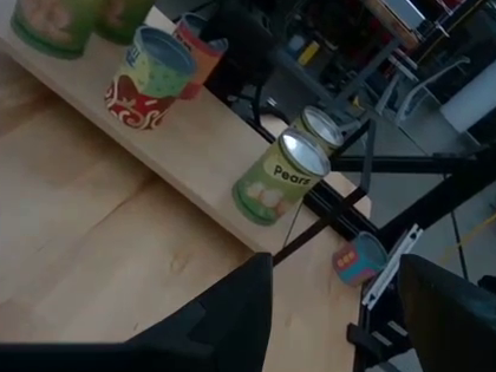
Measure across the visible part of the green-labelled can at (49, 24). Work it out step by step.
Actual span: about 7.8 cm
Endpoints: (11, 24), (93, 24)
Span in pixels = 93 - 11 = 82 px
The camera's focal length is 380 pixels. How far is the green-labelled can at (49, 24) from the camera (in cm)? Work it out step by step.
Distance = focal length * actual span / span in pixels = 380 * 7.8 / 82 = 36.1 cm
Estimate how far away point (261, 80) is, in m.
0.564
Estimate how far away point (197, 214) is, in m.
0.461
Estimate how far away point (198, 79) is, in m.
0.480
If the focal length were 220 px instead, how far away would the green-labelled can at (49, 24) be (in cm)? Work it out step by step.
Distance = focal length * actual span / span in pixels = 220 * 7.8 / 82 = 20.9 cm
